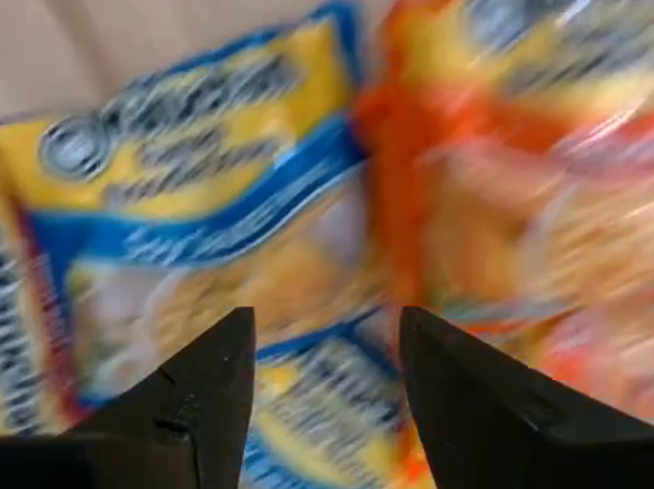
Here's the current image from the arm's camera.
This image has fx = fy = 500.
<question>In the picture, if the blue-yellow packet @ <218, 219> slid a little to the left, would the sideways gap between the blue-yellow packet @ <218, 219> and the orange packet @ <571, 144> widen?</question>
<answer>Yes</answer>
<question>If the blue-yellow packet @ <218, 219> rolls and bumps the orange packet @ <571, 144>, does the orange packet @ <571, 144> get pushed left or right as the camera sees it?</question>
<answer>Right</answer>
<question>Would the orange packet @ <571, 144> have a bigger row number than the blue-yellow packet @ <218, 219> in an image array where row 0 is the top?</question>
<answer>No</answer>
<question>Cropping slivers off the image's upper edge, which object is lost sooner, the blue-yellow packet @ <218, 219> or the orange packet @ <571, 144>?</question>
<answer>The orange packet</answer>
